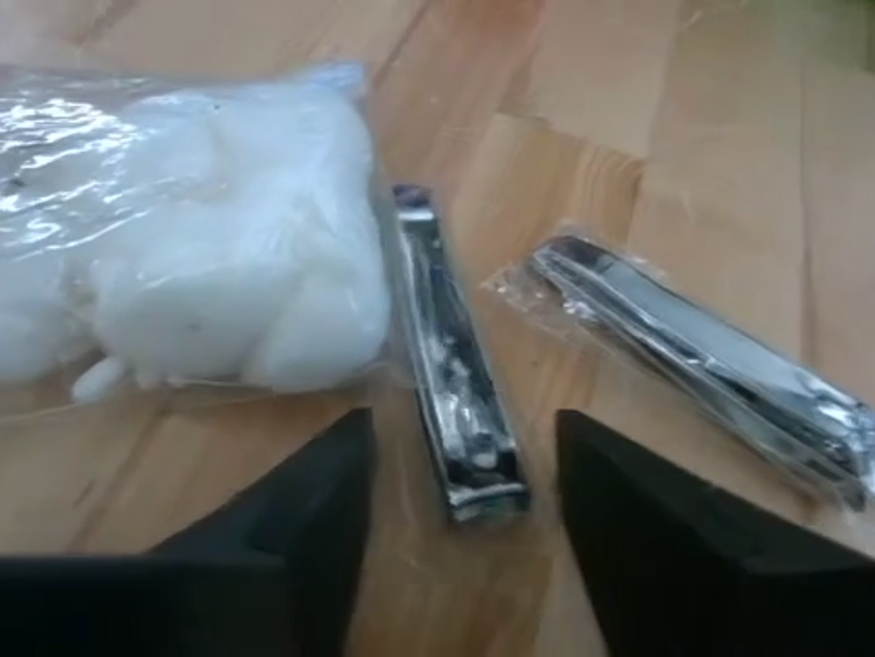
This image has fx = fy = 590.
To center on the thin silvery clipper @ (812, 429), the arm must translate right.
